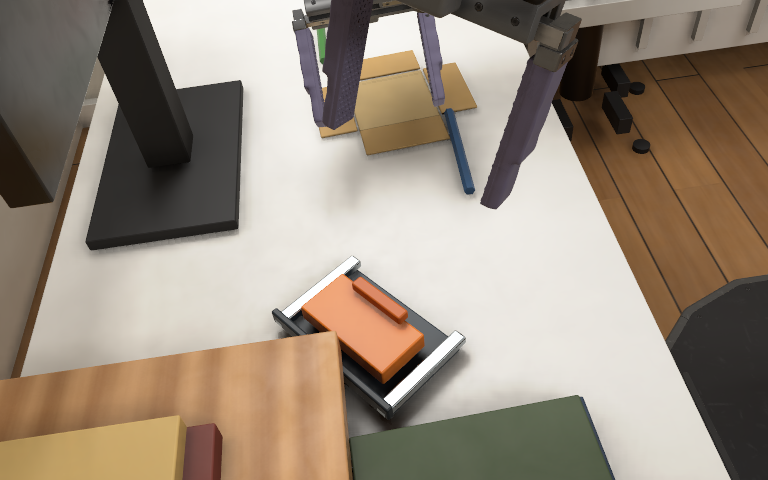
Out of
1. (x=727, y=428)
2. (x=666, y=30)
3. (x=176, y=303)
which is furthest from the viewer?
(x=666, y=30)

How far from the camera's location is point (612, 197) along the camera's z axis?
170.7cm

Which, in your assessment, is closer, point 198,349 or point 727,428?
point 198,349

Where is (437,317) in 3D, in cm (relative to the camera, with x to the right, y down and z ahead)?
(5.0, 7.2, 63.3)

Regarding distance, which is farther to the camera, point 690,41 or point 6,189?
point 690,41

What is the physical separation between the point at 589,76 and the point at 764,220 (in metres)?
0.554

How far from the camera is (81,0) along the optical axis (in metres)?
0.553

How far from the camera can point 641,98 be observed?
1957mm

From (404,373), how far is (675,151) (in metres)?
1.468

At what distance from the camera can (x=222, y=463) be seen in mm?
491

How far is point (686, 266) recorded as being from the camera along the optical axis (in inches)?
60.77

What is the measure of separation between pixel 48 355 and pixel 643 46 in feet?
5.432

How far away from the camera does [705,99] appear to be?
1930mm

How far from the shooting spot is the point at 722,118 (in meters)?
1.870

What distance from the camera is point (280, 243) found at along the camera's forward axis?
0.713m

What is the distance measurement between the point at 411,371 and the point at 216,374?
16.0 centimetres

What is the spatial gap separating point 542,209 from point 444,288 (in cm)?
14.5

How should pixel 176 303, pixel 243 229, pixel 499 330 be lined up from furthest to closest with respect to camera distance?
pixel 243 229
pixel 176 303
pixel 499 330

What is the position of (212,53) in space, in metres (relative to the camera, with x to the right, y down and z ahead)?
(-0.244, -0.265, 0.972)

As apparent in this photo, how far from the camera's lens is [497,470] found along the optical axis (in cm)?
49.0

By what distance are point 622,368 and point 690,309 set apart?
67.3 cm

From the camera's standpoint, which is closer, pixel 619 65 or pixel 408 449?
pixel 408 449

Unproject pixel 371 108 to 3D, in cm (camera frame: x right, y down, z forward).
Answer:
(-1.6, -16.3, 84.9)
